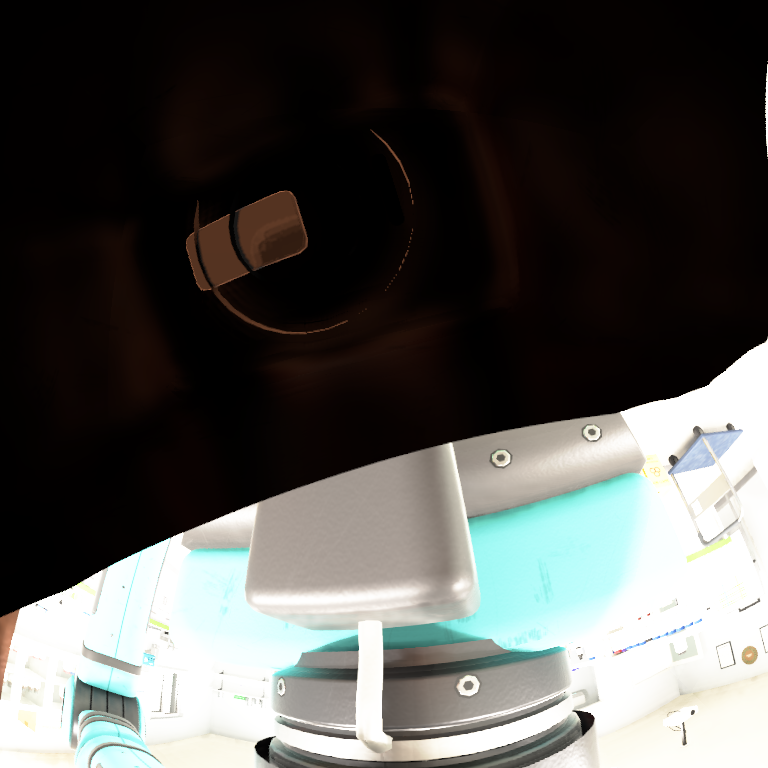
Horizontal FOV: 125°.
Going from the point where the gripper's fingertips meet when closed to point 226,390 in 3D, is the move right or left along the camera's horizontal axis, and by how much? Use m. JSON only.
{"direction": "left", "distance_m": 0.031}

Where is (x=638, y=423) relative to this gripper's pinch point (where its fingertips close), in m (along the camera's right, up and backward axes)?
(1.554, -0.268, -1.596)

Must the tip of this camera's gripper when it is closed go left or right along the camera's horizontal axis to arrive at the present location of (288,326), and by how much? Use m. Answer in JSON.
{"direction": "left", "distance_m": 0.020}

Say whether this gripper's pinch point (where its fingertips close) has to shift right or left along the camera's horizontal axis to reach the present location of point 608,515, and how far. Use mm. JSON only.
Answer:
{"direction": "right", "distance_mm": 38}

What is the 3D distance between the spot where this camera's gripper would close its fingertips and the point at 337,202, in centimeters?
10.3

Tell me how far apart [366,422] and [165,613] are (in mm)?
4691

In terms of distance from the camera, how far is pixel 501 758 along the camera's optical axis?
1.05 inches

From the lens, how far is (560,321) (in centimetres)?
3.3

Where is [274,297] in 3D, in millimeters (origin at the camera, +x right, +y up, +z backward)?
(-20, 16, -61)

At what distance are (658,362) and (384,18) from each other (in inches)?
1.64

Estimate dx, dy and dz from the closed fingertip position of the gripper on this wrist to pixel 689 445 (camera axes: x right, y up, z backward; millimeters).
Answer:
(2414, -513, -1857)

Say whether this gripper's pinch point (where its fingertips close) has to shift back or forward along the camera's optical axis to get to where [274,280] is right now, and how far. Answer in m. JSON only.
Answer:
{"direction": "back", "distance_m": 0.097}

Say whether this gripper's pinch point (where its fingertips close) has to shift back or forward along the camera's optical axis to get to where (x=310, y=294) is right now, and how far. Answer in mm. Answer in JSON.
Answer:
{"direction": "back", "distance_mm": 97}

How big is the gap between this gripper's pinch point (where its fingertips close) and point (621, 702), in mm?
6399

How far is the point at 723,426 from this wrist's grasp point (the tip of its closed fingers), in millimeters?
3290

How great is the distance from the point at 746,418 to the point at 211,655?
3.672m

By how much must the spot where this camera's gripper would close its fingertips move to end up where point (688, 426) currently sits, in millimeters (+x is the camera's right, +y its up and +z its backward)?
(2169, -329, -1679)

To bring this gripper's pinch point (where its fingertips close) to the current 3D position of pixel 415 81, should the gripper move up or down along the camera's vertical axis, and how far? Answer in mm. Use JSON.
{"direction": "up", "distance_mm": 19}

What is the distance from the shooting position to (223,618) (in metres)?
0.056

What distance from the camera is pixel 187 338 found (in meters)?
0.063
